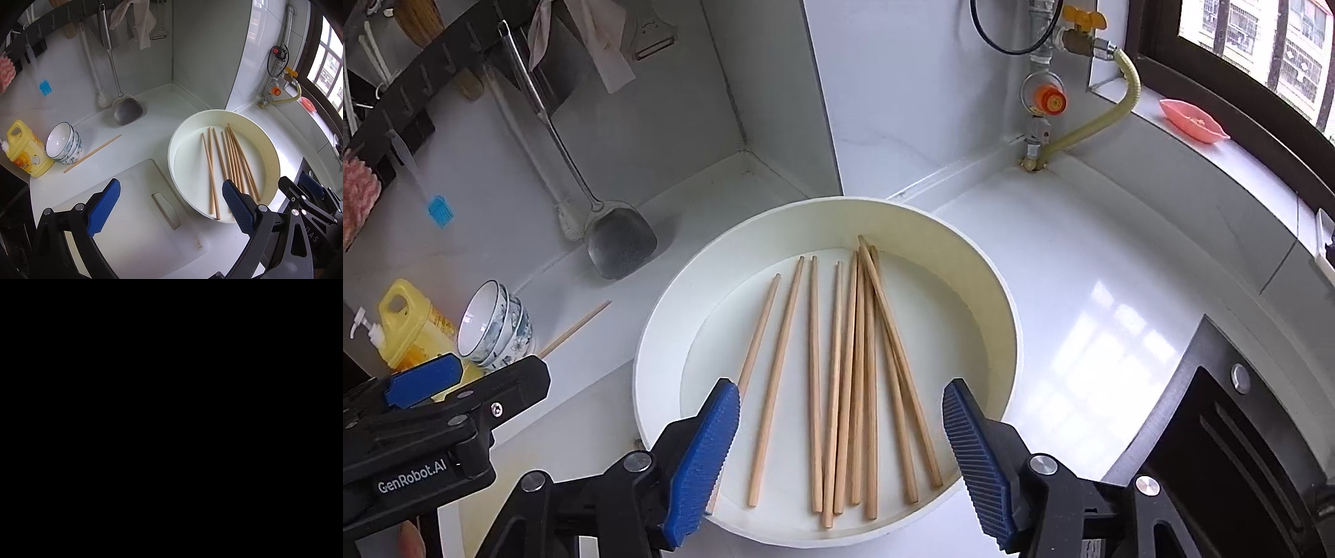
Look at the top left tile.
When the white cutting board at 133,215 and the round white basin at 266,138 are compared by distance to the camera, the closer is the white cutting board.
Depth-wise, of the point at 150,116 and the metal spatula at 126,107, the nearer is the metal spatula at 126,107.
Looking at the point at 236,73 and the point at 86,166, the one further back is the point at 86,166.
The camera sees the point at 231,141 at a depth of 35 centimetres.
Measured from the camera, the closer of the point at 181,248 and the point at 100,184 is the point at 181,248.
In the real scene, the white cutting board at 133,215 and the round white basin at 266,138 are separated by 40 centimetres, point to point.
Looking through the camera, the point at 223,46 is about 24 centimetres away.
